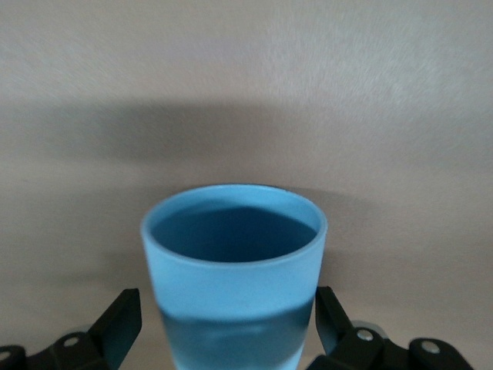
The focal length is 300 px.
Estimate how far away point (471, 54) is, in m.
0.137
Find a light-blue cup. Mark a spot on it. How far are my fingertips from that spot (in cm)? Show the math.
Where the fingertips would meet: at (228, 294), depth ≈ 16.4 cm
Light-blue cup: at (235, 250), depth ≈ 17.3 cm
Forward = object depth − fingertip depth = 17.3 − 16.4 = 0.9 cm
Right of the fingertips ≈ 0.3 cm
Down from the fingertips ≈ -2.2 cm
Straight-line distance = √(forward² + right² + down²) = √(0.9² + 0.3² + (-2.2)²) = 2.4 cm
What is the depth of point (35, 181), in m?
0.166
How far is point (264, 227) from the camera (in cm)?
16.6
